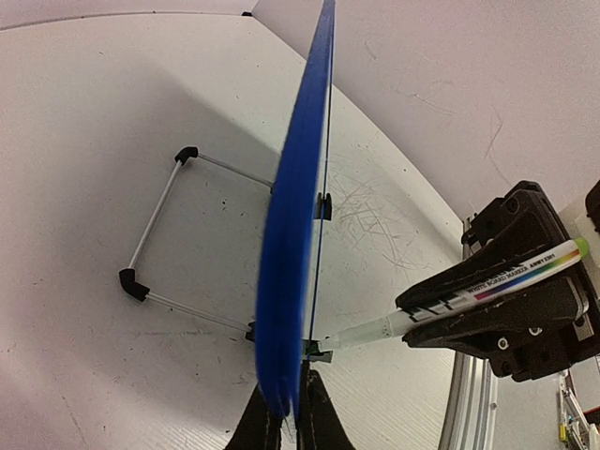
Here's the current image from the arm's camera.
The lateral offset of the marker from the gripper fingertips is 10.7 cm to the right.
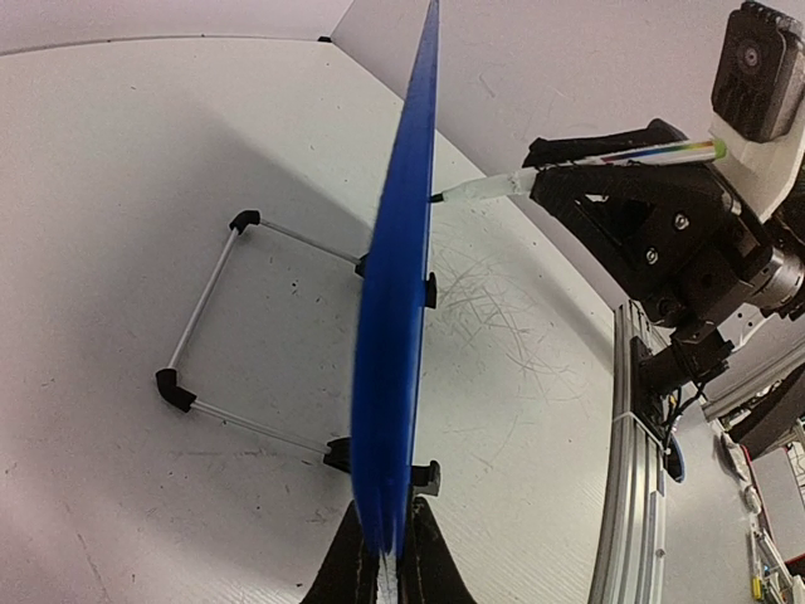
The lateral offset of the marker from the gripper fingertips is 4.7 cm to the right.
